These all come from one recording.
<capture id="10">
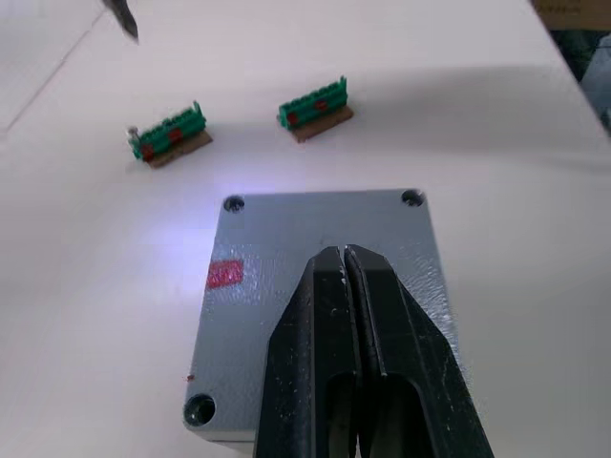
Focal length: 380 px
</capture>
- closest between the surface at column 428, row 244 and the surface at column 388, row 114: the surface at column 428, row 244
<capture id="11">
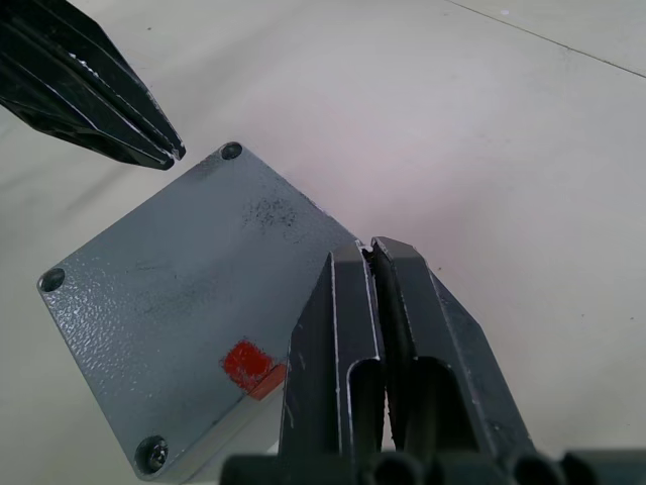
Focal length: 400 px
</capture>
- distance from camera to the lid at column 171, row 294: 11.0 centimeters
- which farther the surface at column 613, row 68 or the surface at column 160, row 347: the surface at column 613, row 68
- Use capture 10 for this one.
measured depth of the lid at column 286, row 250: 12.2 centimeters
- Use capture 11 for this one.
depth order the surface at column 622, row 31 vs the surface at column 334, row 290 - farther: the surface at column 622, row 31
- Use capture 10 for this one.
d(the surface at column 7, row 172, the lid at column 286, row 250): 22.2 centimeters
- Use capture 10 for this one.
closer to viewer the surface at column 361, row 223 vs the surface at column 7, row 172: the surface at column 361, row 223
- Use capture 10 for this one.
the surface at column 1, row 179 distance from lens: 23.3 centimeters
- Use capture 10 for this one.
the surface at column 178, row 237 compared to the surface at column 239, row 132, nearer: the surface at column 178, row 237
